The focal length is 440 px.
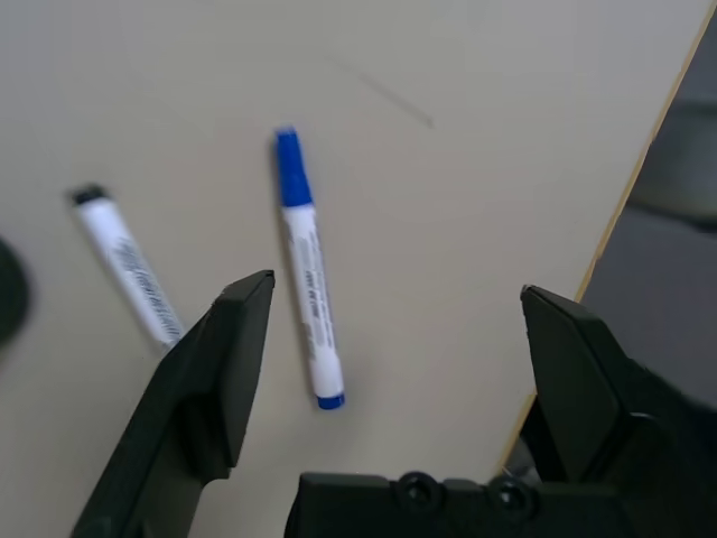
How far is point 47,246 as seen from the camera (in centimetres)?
19.6

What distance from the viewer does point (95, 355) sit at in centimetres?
21.1

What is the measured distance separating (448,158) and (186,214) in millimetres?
122

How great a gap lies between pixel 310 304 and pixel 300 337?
0.065 feet

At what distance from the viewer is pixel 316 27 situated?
18.4 centimetres

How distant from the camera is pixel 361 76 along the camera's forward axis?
0.625 feet

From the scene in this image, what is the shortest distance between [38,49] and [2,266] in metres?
0.093

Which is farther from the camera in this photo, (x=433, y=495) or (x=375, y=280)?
(x=375, y=280)

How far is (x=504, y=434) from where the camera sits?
24.7cm

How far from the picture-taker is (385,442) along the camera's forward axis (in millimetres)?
240

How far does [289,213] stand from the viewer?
19.8 cm

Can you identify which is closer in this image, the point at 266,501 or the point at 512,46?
the point at 512,46

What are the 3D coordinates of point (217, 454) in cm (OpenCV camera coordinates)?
(-2.6, 3.4, 8.1)

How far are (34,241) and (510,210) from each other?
219 millimetres

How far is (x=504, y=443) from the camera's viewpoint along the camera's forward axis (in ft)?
0.814

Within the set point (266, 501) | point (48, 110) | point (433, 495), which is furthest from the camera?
point (266, 501)

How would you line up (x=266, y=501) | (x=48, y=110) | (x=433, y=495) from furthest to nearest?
(x=266, y=501), (x=48, y=110), (x=433, y=495)

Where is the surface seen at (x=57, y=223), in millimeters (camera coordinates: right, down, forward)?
(-133, -21, 194)

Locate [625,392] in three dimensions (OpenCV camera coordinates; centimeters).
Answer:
(5.1, 2.3, 8.3)

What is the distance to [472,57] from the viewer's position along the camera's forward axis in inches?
7.61

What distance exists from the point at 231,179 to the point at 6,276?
0.109 meters

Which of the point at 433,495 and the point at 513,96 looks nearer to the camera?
the point at 433,495

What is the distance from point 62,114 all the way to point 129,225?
51 millimetres
